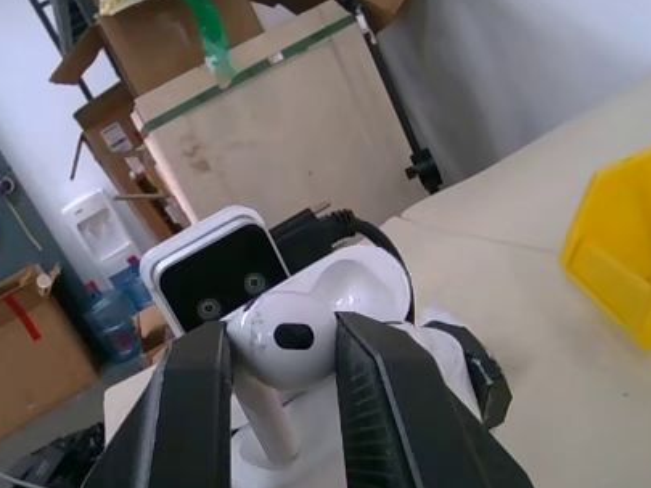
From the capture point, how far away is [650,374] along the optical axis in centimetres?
35.1

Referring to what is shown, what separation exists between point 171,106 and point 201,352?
41.23 inches

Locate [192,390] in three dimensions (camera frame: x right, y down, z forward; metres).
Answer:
(-0.015, 0.017, 0.071)

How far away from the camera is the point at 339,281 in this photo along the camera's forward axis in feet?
0.445

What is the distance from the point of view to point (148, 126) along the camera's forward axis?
1.061 meters

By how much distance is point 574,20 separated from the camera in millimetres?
984

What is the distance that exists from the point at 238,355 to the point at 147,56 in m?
1.078

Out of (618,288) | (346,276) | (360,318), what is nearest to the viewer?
(360,318)

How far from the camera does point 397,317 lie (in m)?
0.136

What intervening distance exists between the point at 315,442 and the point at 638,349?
1.016 feet

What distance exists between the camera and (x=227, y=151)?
111.5 centimetres

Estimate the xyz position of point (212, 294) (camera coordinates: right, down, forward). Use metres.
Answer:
(-0.040, 0.018, 0.220)

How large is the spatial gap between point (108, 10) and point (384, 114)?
51.6 cm

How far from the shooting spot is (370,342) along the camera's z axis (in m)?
0.085

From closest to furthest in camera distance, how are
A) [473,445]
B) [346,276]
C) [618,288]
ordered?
[473,445]
[346,276]
[618,288]

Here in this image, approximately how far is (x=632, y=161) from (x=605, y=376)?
147 millimetres

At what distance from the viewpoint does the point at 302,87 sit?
1150 millimetres

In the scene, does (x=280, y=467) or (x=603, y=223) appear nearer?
(x=280, y=467)

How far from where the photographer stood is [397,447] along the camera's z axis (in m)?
0.066

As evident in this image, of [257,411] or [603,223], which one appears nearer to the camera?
[257,411]

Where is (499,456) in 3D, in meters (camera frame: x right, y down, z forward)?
(0.018, 0.022, 0.066)

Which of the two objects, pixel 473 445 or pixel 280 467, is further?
pixel 280 467

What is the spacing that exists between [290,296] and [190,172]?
1.024 meters
